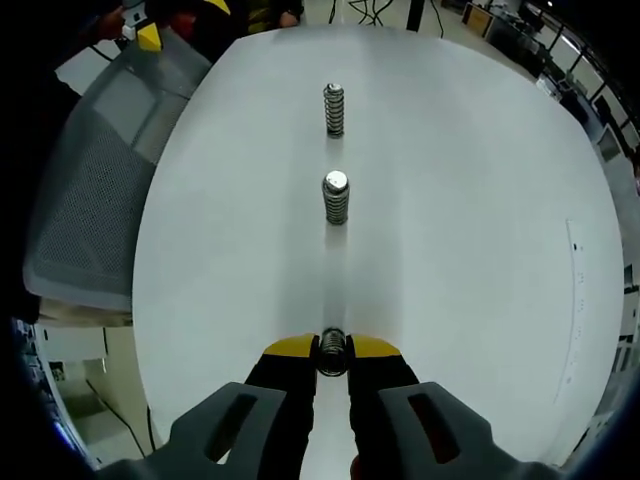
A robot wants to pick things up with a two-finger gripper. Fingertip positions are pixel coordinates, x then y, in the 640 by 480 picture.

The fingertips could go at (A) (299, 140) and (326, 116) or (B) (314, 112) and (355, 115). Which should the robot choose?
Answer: B

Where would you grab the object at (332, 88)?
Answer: [[322, 124], [345, 104]]

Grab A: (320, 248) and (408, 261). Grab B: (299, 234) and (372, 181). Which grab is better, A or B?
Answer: B

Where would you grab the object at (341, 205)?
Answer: [[307, 205], [364, 204]]

